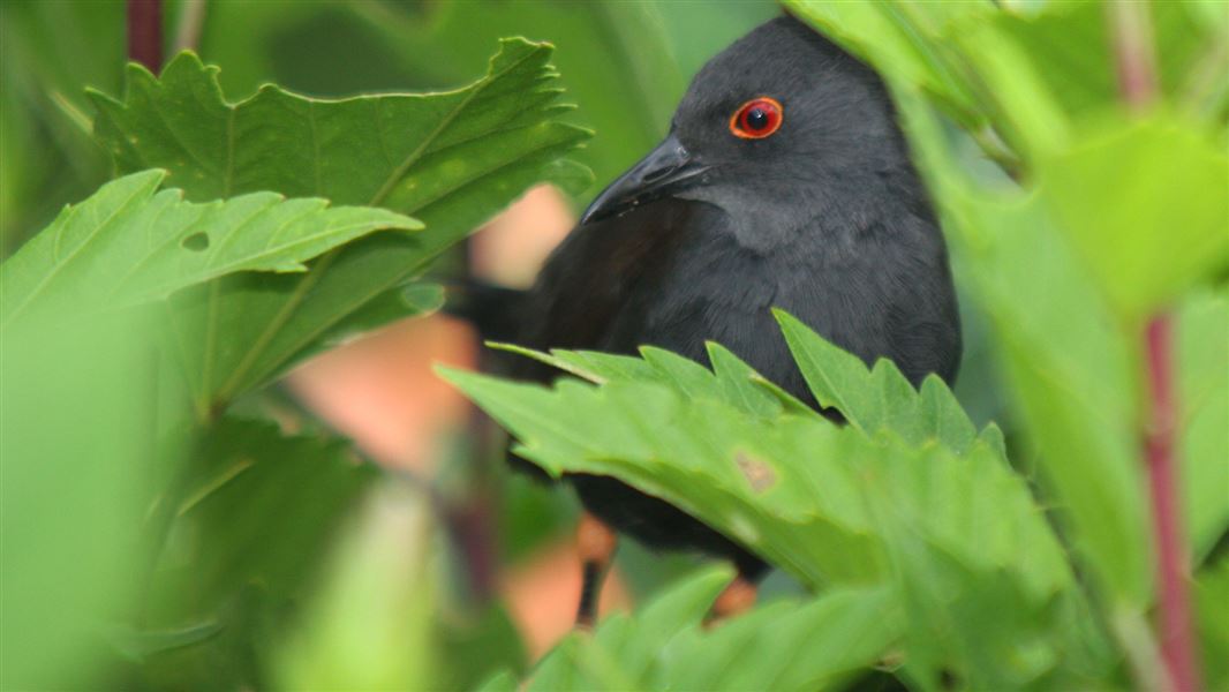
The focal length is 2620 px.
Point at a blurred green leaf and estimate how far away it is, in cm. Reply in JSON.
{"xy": [1053, 361], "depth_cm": 42.1}
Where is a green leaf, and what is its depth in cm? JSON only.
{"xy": [831, 491], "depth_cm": 45.8}
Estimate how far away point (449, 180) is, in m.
0.610
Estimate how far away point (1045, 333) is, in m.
0.422
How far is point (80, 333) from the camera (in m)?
0.399
